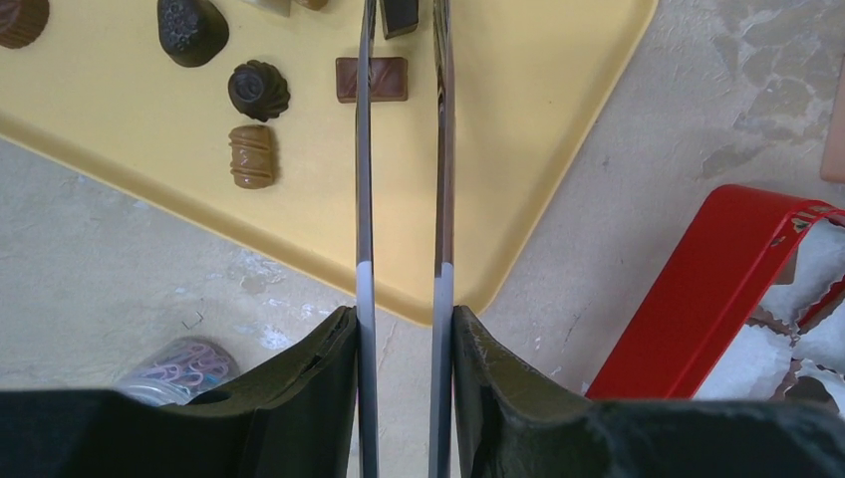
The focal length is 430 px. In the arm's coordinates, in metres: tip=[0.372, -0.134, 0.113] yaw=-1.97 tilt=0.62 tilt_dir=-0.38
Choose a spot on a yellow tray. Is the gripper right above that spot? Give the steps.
Yellow tray: at (131, 117)
Spot straight below the gripper: (416, 252)
Offset right in the image ≈ -0.151 m
Offset up in the image ≈ 0.073 m
Image right, in the arm's axes = (cos(yaw), sin(yaw)) = (cos(-1.97), sin(-1.97)) = (-0.389, -0.921)
Image up, in the arm's axes = (-sin(yaw), cos(yaw)) = (0.921, -0.389)
Move = offset right · image right + offset up · image up = -0.151 · (-0.389, -0.921) + 0.073 · (0.921, -0.389) = (0.126, 0.111) m
Target = tip + move = (0.372, -0.134) + (0.126, 0.111) = (0.498, -0.023) m
Length of the move = √(0.126² + 0.111²) = 0.168 m
Lined up (within 0.02 m)? 0.168 ≥ 0.02, so no
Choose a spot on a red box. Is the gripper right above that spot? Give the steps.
Red box: at (749, 226)
Spot straight below the gripper: (416, 252)
Offset right in the image ≈ 0.155 m
Offset up in the image ≈ 0.024 m
Image right, in the arm's axes = (cos(yaw), sin(yaw)) = (cos(-1.97), sin(-1.97)) = (-0.389, -0.921)
Image up, in the arm's axes = (-sin(yaw), cos(yaw)) = (0.921, -0.389)
Move = offset right · image right + offset up · image up = 0.155 · (-0.389, -0.921) + 0.024 · (0.921, -0.389) = (-0.038, -0.152) m
Target = tip + move = (0.372, -0.134) + (-0.038, -0.152) = (0.334, -0.286) m
Length of the move = √((-0.038)² + (-0.152)²) = 0.157 m
Lined up (within 0.02 m)? 0.157 ≥ 0.02, so no
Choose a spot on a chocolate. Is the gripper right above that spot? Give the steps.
Chocolate: at (191, 22)
Spot straight below the gripper: (416, 252)
Offset right in the image ≈ -0.104 m
Offset up in the image ≈ 0.113 m
Image right, in the arm's axes = (cos(yaw), sin(yaw)) = (cos(-1.97), sin(-1.97)) = (-0.389, -0.921)
Image up, in the arm's axes = (-sin(yaw), cos(yaw)) = (0.921, -0.389)
Move = offset right · image right + offset up · image up = -0.104 · (-0.389, -0.921) + 0.113 · (0.921, -0.389) = (0.145, 0.052) m
Target = tip + move = (0.372, -0.134) + (0.145, 0.052) = (0.517, -0.082) m
Length of the move = √(0.145² + 0.052²) = 0.154 m
Lined up (within 0.02 m)? 0.154 ≥ 0.02, so no
